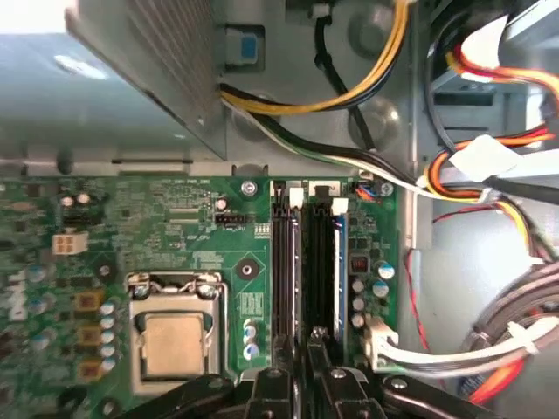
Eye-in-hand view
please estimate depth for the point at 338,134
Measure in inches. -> Approximately 7.7 in.
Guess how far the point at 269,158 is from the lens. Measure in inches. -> Approximately 7.6 in.
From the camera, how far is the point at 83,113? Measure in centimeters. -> Approximately 8.3 cm.
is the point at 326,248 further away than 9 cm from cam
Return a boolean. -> True
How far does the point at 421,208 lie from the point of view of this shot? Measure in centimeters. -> Approximately 19.3 cm.
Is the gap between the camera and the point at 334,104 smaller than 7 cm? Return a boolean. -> False
